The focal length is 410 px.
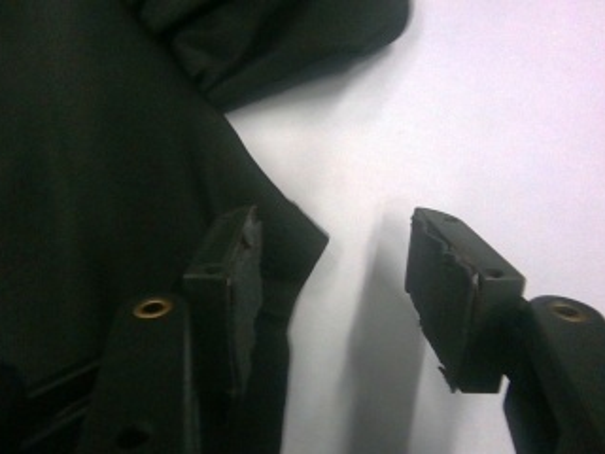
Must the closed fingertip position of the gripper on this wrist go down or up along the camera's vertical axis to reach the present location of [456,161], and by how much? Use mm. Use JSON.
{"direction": "up", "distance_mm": 28}

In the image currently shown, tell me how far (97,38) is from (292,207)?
3.69 inches

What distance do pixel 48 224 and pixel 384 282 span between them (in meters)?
0.096

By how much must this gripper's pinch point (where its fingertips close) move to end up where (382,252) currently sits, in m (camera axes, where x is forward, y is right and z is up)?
(0.005, 0.015, 0.000)

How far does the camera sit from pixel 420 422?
0.333 ft

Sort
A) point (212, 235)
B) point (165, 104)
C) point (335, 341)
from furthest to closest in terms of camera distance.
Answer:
point (165, 104) → point (335, 341) → point (212, 235)

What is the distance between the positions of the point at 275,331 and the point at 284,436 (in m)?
0.025

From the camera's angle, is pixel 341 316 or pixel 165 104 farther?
pixel 165 104

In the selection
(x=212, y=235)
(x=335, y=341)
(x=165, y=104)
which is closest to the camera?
(x=212, y=235)

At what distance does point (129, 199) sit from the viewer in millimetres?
121

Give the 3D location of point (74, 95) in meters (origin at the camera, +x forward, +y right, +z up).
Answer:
(0.133, -0.075, 0.043)

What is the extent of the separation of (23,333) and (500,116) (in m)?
0.152

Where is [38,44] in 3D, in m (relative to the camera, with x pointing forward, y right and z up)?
(0.136, -0.089, 0.062)

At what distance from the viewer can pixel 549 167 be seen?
12.9 cm

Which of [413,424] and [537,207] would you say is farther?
[537,207]

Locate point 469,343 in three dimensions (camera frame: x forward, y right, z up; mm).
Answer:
(71, 29, -20)

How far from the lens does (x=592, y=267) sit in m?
0.117

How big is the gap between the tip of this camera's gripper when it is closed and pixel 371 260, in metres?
0.012

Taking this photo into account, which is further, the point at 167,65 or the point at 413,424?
the point at 167,65

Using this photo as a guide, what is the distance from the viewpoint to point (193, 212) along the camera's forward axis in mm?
110

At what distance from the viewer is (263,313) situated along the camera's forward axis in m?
0.102

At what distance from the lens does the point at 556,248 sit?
4.69 inches

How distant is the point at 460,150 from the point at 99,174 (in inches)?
4.35

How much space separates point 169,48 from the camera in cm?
14.7

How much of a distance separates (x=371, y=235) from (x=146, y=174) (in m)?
0.072

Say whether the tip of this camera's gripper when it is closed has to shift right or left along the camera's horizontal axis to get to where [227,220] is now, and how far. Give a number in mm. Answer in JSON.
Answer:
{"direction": "left", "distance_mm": 24}

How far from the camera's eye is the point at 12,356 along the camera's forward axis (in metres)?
0.096
